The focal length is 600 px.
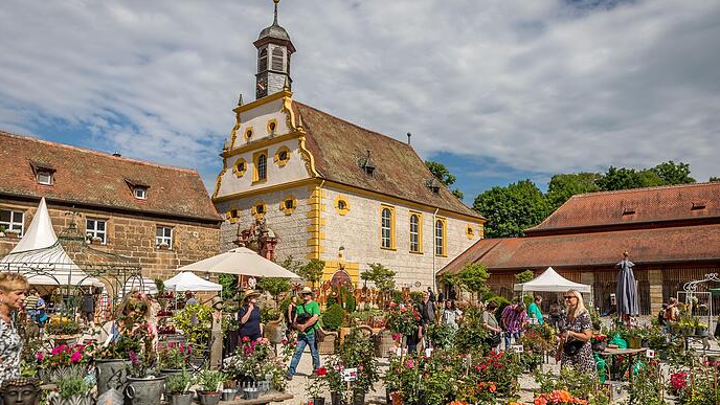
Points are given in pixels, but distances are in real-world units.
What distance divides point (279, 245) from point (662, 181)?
127 ft

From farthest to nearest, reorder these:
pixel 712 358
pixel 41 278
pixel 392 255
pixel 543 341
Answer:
pixel 392 255 → pixel 41 278 → pixel 543 341 → pixel 712 358

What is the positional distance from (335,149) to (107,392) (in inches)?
969

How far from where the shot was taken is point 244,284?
2419 centimetres

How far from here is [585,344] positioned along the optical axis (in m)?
8.06

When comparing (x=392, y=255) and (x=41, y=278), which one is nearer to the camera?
(x=41, y=278)

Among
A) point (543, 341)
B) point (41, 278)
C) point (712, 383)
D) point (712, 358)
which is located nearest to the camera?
point (712, 383)

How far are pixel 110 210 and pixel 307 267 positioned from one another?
7.99 metres

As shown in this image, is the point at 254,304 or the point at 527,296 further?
the point at 527,296

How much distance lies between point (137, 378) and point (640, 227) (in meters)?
29.7

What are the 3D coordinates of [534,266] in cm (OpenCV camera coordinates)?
(837, 307, 2880)

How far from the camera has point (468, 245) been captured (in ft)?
115

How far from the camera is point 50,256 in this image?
15.4 meters

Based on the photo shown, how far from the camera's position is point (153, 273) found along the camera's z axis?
24553 mm

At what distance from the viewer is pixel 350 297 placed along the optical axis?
947 inches

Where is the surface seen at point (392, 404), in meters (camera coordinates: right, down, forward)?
(0.48, 2.93, 8.69)

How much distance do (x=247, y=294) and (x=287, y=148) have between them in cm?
1672

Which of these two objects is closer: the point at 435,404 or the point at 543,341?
the point at 435,404

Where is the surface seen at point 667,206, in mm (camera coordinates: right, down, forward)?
(15603, 213, 30426)

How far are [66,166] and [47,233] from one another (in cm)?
845

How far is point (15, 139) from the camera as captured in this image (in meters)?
23.3

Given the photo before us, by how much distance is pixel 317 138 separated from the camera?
28.3 meters

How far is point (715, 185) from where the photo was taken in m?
30.4
